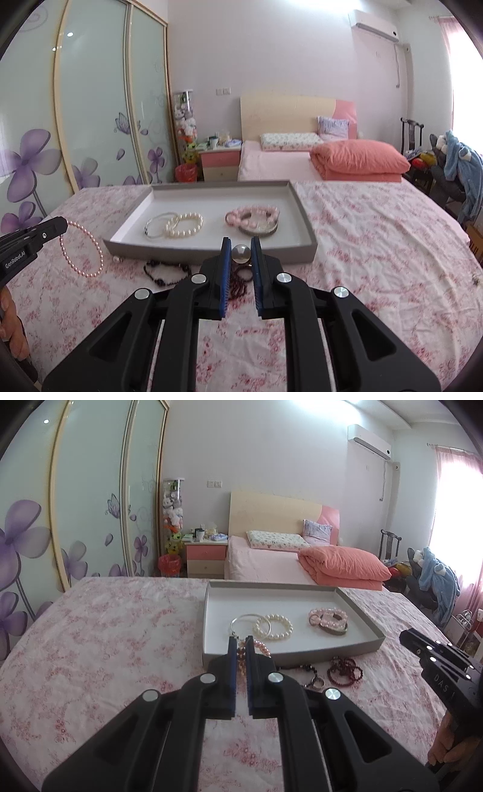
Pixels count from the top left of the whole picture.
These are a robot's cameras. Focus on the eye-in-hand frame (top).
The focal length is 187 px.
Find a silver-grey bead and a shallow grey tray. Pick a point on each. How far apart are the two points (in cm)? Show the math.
Silver-grey bead: pixel (241, 252), depth: about 12.2 cm
Shallow grey tray: pixel (305, 211), depth: about 28.5 cm
Gap across the image: about 10.3 cm
Depth gap = 28.5 - 12.2 = 16.3 cm
Distance = sqrt(gap across the image^2 + depth gap^2) = sqrt(10.3^2 + 16.3^2) = 19.3 cm
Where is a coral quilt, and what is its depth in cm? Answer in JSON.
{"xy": [359, 160], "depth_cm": 101.3}
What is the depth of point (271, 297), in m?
0.069
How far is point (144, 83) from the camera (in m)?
1.436
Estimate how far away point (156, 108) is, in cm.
176.1
